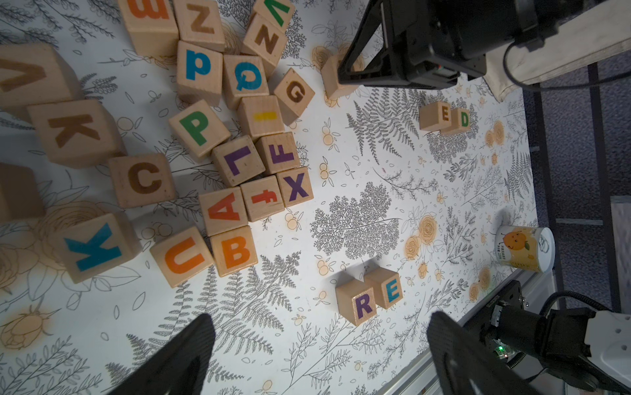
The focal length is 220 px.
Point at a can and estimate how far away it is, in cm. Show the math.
Pixel: (524, 246)
Opposite edges: (524, 269), (526, 227)
Size in the image = √((526 - 524)² + (269 - 227)²) = 42 px
Real size ≈ 7.1 cm
Depth = focal length × real size / size in the image = 220 × 7.1 / 42 = 37.2 cm
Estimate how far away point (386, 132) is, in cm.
29.4
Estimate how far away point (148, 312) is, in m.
0.166
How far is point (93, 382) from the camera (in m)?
0.150
